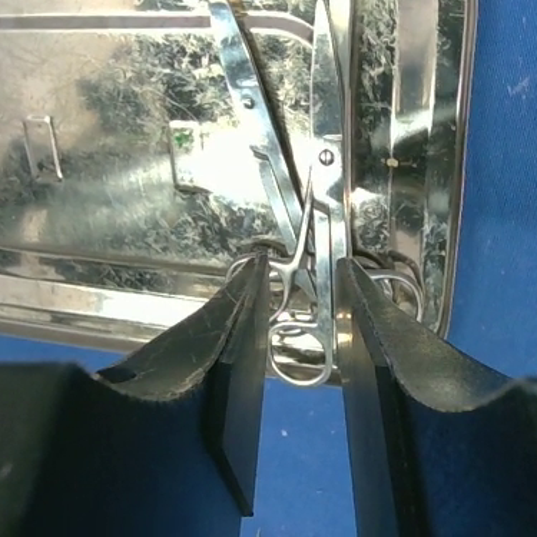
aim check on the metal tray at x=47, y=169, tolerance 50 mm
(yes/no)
no
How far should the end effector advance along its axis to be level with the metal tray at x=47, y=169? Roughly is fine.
66 mm
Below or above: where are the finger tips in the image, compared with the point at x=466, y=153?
below
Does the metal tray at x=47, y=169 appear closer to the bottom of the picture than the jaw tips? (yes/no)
no
